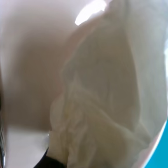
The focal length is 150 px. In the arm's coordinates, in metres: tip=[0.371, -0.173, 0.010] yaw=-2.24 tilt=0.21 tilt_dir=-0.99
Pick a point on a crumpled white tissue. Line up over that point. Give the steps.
Crumpled white tissue: at (117, 93)
Where the gripper would land: (68, 123)
Offset right in the picture ~ 0.032 m
Offset up in the picture ~ 0.026 m
Picture right, in the arm's axes = (cos(yaw), sin(yaw)) = (cos(-2.24), sin(-2.24)) = (-0.620, -0.784)
Picture up, in the arm's axes = (-sin(yaw), cos(yaw)) = (0.784, -0.620)
Move = offset right * picture right + offset up * picture up = 0.032 * (-0.620, -0.784) + 0.026 * (0.784, -0.620) = (0.001, -0.041) m
Goal = tip + move = (0.371, -0.173) + (0.001, -0.041) = (0.372, -0.214) m
Length of the move = sqrt(0.001**2 + (-0.041)**2) = 0.041 m
Lined up before moving (within 0.02 m)? 0.041 >= 0.02, so no
